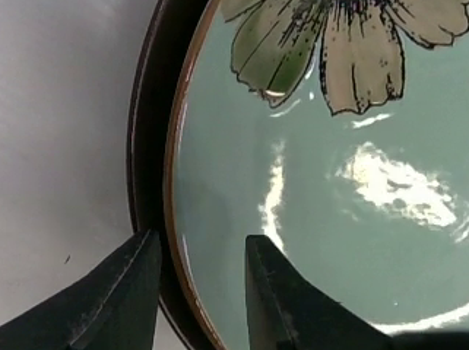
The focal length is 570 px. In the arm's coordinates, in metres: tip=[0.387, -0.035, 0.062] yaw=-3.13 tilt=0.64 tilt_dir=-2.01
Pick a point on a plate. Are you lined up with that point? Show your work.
Plate: at (436, 82)
Spot straight below the gripper: (187, 222)
Offset right in the picture ≈ 0.086 m
Offset up in the picture ≈ 0.035 m
Picture right, in the arm's axes = (cos(yaw), sin(yaw)) = (cos(-3.13), sin(-3.13)) = (-1.000, -0.012)
Picture up, in the arm's axes = (-sin(yaw), cos(yaw)) = (0.012, -1.000)
Move = offset right · picture right + offset up · picture up = 0.086 · (-1.000, -0.012) + 0.035 · (0.012, -1.000) = (-0.086, -0.036) m
Target = tip + move = (0.387, -0.035) + (-0.086, -0.036) = (0.301, -0.071) m
Length of the move = √((-0.086)² + (-0.036)²) = 0.093 m
Lined up (within 0.02 m)? 0.093 ≥ 0.02, so no
